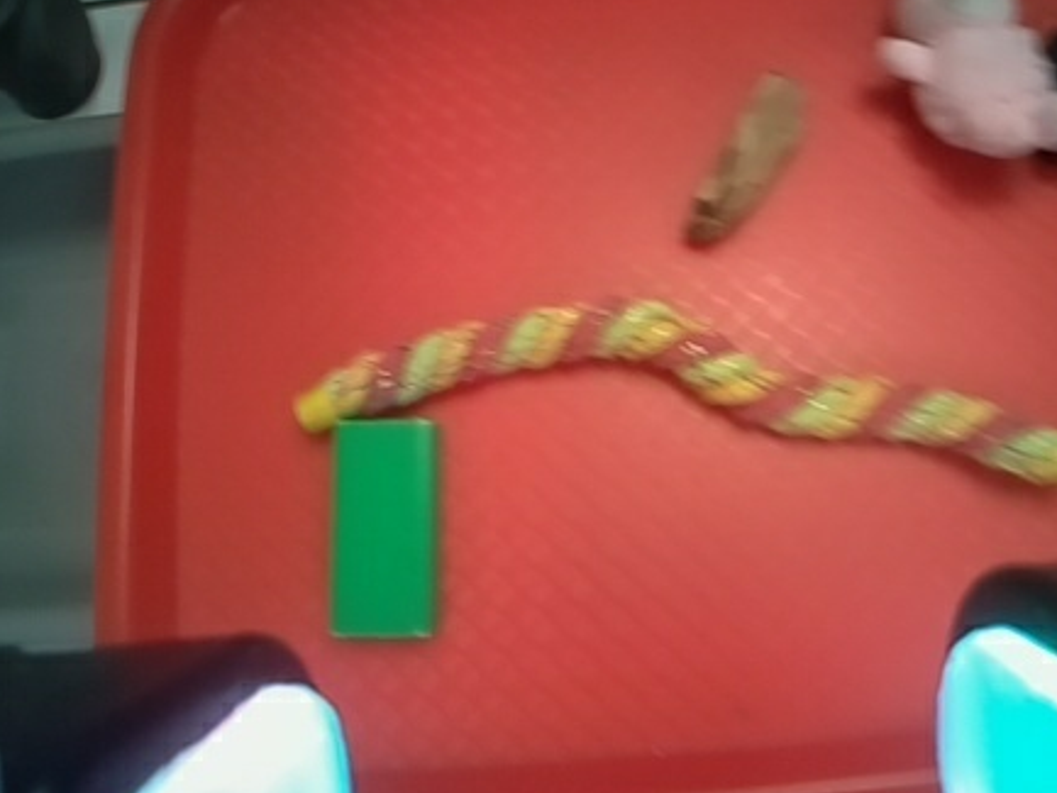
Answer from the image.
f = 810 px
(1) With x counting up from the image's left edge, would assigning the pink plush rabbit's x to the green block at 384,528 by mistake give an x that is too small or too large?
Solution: too large
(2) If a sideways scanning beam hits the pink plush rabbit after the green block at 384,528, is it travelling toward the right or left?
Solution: right
